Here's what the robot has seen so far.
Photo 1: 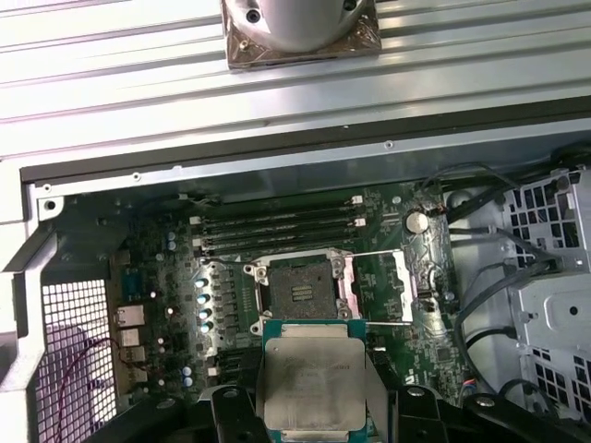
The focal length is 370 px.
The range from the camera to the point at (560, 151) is 29 cm.
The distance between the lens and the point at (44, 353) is 21 cm.
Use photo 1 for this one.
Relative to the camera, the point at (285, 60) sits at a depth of 37 cm.
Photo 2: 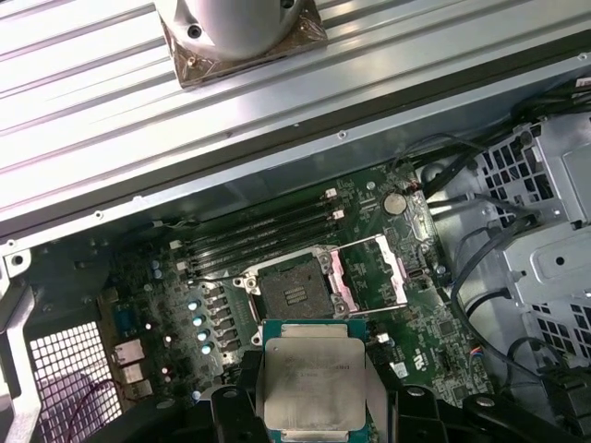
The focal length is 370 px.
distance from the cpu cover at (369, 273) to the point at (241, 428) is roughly 26 cm
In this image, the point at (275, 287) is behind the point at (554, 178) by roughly 7 cm.
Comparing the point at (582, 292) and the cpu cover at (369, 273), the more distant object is the cpu cover at (369, 273).
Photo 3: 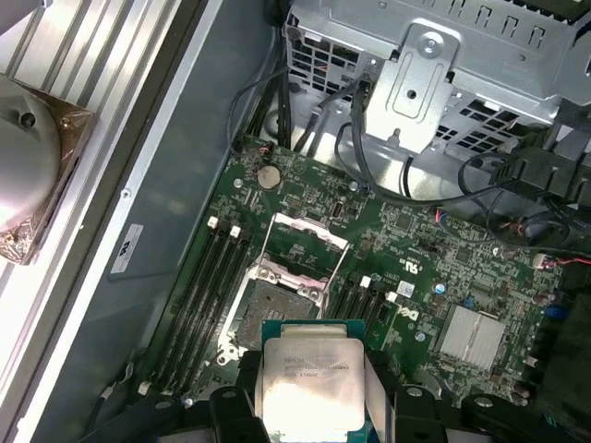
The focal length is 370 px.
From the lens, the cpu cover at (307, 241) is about 32 cm away.
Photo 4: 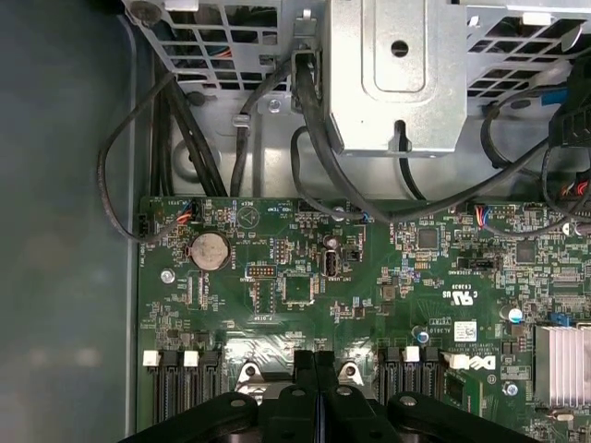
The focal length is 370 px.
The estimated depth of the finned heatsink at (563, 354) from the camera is 20 cm.
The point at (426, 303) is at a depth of 21 cm.
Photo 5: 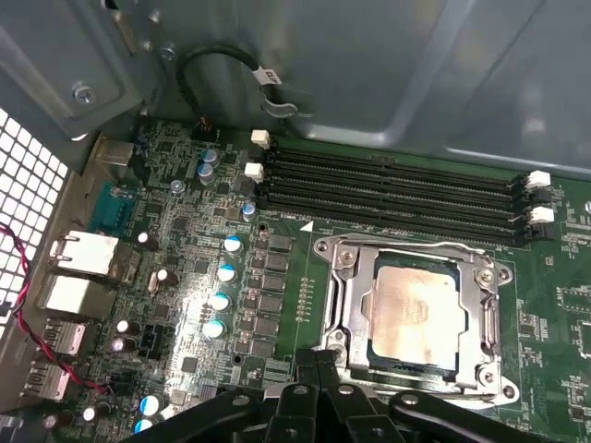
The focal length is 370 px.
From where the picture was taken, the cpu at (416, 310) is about 17 cm away.
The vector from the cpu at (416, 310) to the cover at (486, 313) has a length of 4 cm.
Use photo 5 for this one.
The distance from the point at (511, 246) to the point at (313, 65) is 14 cm.
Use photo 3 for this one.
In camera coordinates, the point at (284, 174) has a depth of 32 cm.
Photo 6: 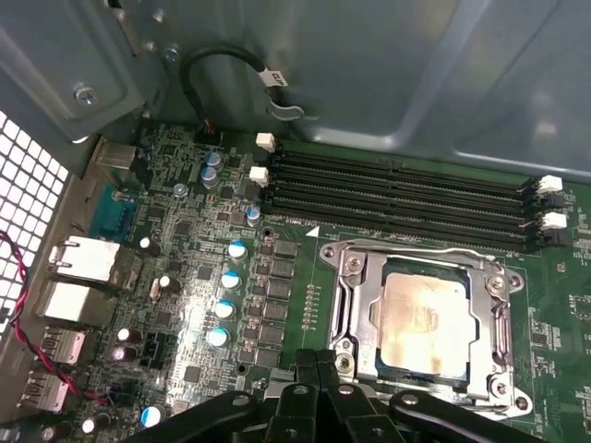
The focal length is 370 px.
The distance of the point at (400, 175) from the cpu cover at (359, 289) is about 7 cm.
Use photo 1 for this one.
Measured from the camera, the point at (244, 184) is 29 cm away.
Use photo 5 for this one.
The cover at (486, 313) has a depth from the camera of 17 cm.
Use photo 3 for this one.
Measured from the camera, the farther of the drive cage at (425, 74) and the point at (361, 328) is the drive cage at (425, 74).
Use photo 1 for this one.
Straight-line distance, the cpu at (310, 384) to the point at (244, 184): 17 cm.
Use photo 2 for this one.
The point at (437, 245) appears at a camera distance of 34 cm.
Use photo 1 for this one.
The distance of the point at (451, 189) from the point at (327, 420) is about 27 cm.
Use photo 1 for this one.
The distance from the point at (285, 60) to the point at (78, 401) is 35 cm.
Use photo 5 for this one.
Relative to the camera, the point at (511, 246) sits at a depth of 19 cm.
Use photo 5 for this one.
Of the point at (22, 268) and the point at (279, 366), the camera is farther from the point at (279, 366).
